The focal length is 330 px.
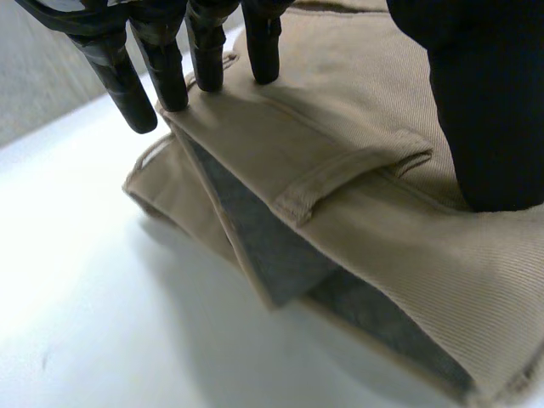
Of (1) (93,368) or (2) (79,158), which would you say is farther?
(2) (79,158)

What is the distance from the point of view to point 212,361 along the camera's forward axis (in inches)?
9.41

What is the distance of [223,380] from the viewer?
0.748 ft

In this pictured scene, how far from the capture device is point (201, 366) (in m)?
0.238

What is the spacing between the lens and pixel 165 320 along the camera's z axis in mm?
270

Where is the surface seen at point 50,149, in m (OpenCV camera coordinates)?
(-0.325, -0.084, 0.483)

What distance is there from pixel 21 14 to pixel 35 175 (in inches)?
9.98

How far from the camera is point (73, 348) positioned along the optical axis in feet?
0.868

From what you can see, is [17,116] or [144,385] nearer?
[144,385]

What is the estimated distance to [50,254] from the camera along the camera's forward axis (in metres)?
0.337

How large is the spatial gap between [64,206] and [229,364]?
0.933 feet

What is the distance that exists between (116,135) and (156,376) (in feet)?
1.189

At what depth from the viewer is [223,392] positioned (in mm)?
222

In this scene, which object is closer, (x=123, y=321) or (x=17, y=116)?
(x=123, y=321)

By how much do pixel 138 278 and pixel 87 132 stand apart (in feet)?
1.024

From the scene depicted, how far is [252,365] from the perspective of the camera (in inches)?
9.07

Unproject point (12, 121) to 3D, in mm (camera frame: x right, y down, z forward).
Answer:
(-411, -134, 522)
